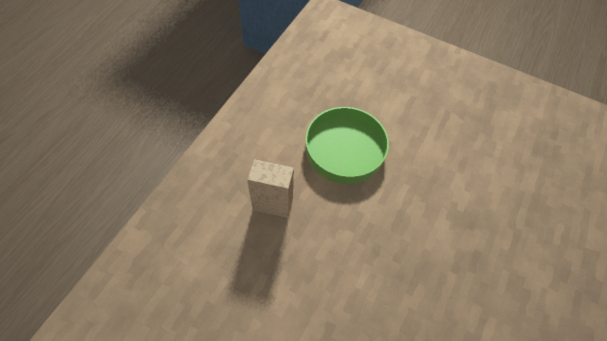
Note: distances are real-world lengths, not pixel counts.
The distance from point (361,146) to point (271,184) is 17.9 cm.
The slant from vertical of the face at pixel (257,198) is 0°.
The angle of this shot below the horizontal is 61°.
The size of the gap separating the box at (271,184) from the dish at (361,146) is 5.1 cm.
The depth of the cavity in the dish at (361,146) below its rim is 2.0 cm.
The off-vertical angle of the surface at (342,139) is 90°.
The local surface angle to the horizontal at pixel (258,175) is 0°.
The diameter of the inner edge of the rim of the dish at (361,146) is 11.0 cm.
